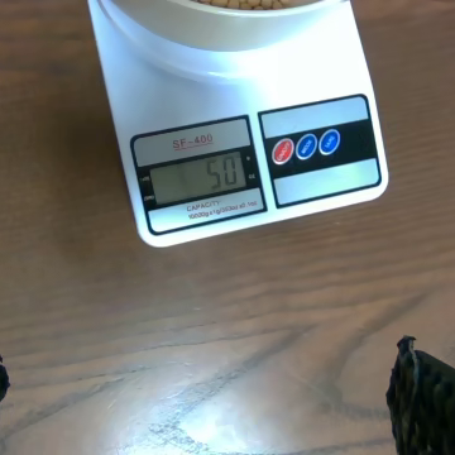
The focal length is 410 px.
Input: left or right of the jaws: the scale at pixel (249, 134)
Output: right
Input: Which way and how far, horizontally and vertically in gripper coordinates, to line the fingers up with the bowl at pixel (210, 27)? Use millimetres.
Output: 4 millimetres right; 72 millimetres up
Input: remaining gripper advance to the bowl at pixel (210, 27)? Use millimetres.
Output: 107 millimetres
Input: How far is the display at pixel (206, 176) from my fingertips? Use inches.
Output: 5.7 inches
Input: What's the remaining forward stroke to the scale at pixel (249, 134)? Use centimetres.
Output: 15.8 centimetres
